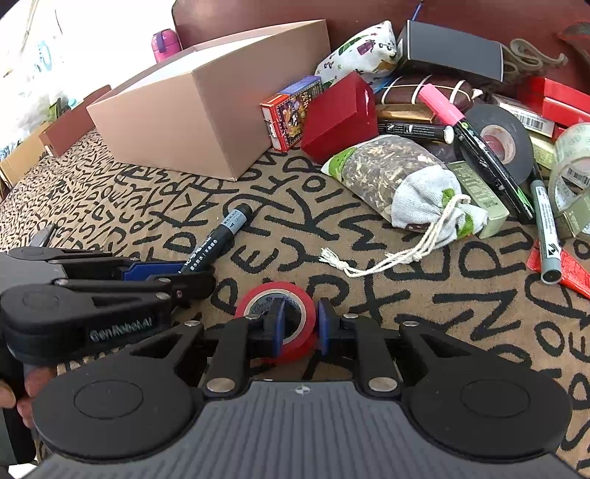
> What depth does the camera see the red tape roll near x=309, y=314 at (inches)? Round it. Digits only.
5
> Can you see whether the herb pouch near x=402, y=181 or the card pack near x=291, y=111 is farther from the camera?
card pack
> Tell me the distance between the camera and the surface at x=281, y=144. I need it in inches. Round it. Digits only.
11
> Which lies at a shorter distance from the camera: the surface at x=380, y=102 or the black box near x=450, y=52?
black box near x=450, y=52
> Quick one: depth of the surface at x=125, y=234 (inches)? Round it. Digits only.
10
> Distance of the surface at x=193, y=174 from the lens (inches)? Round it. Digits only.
12
